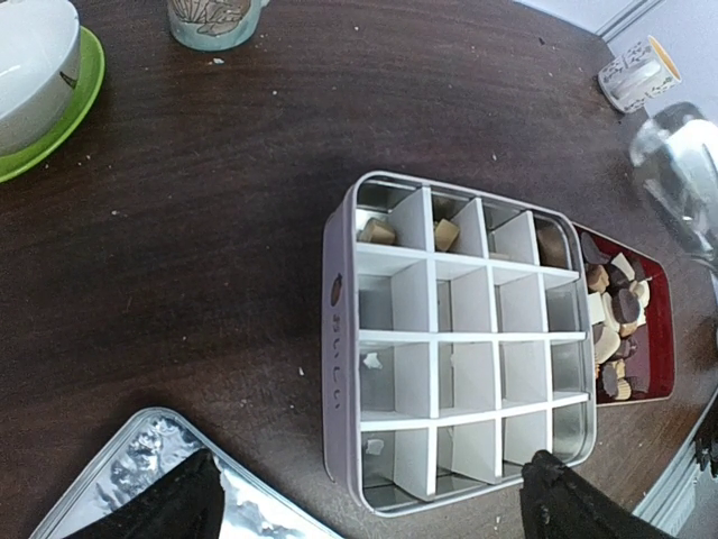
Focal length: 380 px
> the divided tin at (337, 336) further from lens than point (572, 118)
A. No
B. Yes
A. No
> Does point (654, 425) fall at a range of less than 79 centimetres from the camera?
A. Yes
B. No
A. Yes
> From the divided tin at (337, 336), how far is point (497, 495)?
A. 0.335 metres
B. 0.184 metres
B. 0.184 metres
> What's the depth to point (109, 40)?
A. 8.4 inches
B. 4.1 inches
A. 8.4 inches
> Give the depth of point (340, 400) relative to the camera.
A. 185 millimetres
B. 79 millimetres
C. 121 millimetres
A. 185 millimetres
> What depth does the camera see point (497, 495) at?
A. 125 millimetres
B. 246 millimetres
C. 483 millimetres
B. 246 millimetres
